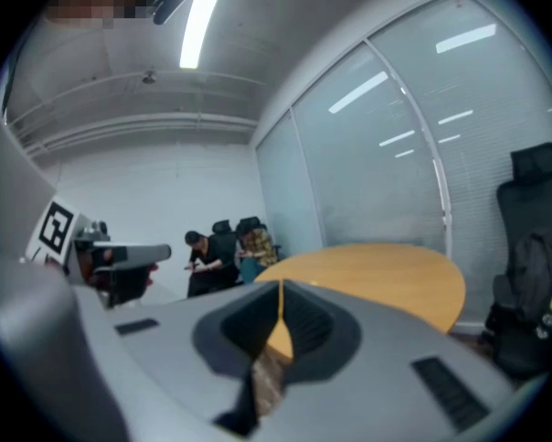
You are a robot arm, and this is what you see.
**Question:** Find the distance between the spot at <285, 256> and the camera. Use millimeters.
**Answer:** 2048 millimeters

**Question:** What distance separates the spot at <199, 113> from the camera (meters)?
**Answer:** 1.494 meters

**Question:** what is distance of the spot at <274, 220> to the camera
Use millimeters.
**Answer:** 2135 millimeters

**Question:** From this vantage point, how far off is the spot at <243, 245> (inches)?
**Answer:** 74.7 inches

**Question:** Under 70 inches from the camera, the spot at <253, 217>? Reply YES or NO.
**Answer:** NO

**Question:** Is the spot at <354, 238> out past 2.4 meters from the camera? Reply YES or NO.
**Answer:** NO

